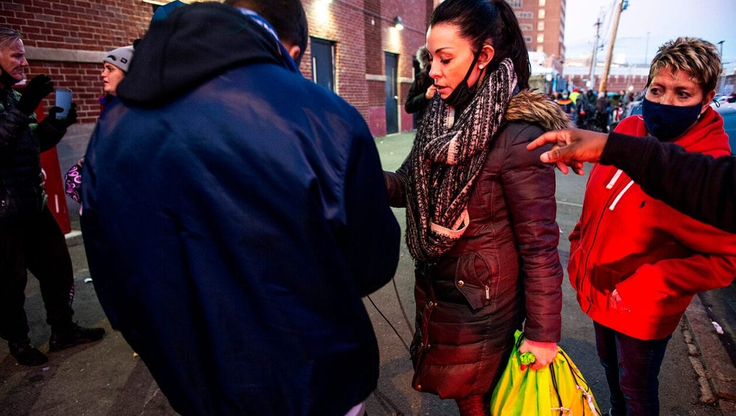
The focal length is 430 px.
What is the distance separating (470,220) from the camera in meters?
1.66

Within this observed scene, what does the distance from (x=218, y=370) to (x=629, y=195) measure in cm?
169

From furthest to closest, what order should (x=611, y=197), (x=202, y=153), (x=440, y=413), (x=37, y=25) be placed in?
1. (x=37, y=25)
2. (x=440, y=413)
3. (x=611, y=197)
4. (x=202, y=153)

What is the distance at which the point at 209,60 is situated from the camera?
0.90m

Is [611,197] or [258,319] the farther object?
[611,197]

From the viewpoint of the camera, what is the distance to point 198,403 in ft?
3.59

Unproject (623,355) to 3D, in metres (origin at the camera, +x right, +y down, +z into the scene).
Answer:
(1.12, 0.64, 1.89)

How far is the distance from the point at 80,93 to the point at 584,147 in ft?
24.7

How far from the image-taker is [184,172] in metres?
0.93

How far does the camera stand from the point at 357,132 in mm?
999

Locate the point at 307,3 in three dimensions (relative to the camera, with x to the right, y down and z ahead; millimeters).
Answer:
(-1540, -5208, 11074)

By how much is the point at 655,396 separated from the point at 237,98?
6.94ft

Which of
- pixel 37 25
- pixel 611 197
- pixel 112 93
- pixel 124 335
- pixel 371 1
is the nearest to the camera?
pixel 124 335

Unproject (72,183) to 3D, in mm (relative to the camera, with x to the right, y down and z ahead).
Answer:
(-1770, -147, 2603)

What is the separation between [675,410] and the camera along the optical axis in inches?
101

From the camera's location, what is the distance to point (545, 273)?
5.22 ft

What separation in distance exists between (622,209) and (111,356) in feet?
11.3

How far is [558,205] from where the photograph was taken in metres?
6.87

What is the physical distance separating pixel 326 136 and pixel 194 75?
298 millimetres

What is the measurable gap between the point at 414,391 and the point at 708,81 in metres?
2.24

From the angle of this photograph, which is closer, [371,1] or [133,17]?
[133,17]

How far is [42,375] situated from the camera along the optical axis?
296 cm
